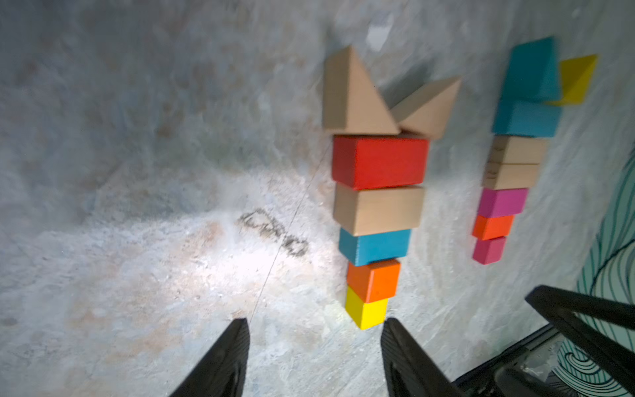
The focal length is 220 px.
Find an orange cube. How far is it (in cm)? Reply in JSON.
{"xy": [371, 280], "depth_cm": 16.3}
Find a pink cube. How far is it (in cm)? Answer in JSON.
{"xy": [501, 203], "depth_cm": 23.2}
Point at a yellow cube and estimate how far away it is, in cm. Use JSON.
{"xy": [367, 315], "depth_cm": 17.9}
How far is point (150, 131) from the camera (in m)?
0.11
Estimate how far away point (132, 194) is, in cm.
11.5
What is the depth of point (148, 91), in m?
0.11
